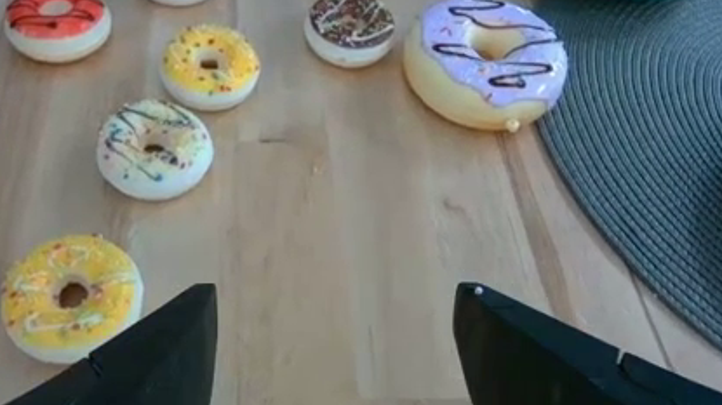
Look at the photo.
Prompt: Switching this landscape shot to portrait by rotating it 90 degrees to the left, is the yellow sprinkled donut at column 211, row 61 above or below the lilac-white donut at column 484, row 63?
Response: below

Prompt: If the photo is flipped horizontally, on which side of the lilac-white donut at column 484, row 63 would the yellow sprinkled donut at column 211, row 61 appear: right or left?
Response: right

